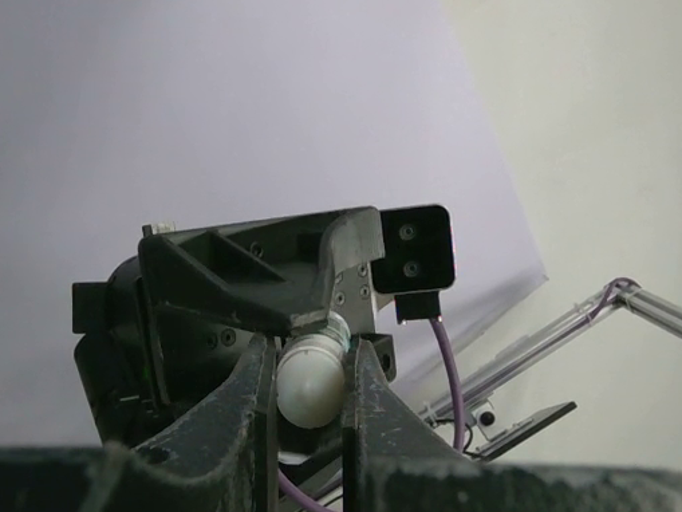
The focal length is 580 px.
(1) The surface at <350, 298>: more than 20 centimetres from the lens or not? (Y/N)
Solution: Y.
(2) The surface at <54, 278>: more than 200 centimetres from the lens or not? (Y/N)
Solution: N.
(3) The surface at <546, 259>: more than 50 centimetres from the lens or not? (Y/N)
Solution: Y.
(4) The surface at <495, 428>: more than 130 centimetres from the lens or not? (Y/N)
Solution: N.
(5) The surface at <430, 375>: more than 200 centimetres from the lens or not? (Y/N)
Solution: N.
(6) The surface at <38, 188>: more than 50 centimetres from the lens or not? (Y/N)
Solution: Y.
